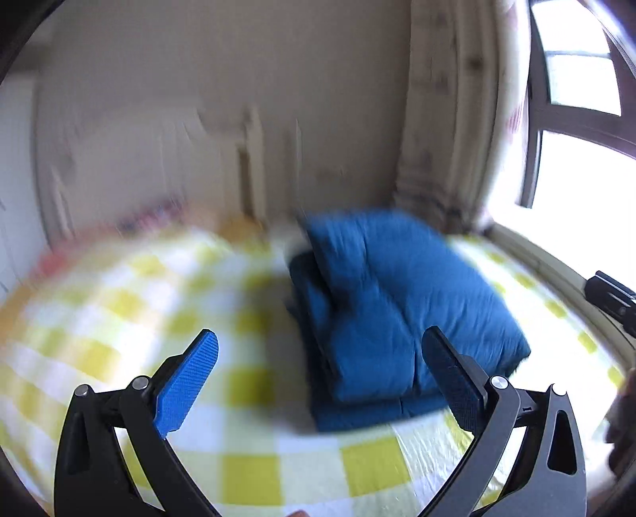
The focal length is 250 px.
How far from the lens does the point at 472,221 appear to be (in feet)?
2.10

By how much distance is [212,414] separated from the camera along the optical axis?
0.680 feet

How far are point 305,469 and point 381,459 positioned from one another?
0.07m

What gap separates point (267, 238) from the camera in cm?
94.7

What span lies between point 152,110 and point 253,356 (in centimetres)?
124.8

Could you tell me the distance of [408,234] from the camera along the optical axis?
360 mm

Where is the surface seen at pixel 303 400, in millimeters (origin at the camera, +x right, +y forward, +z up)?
(-16, 235, -152)

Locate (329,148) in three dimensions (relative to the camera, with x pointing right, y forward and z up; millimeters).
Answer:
(54, 1106, 542)

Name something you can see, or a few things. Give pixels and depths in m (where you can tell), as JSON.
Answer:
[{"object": "jacket", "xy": [398, 310], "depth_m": 0.217}, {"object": "bed", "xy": [247, 473]}]

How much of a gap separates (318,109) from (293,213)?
1.749 feet

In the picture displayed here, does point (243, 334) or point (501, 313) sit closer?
point (501, 313)

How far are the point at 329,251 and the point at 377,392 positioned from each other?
176mm

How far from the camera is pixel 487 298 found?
237mm

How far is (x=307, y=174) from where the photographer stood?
3.777 ft

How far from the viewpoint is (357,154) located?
3.735 ft

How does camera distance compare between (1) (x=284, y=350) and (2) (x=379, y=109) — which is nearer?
(1) (x=284, y=350)

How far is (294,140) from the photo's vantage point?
3.488 feet

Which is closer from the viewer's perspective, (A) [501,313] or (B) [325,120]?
(A) [501,313]
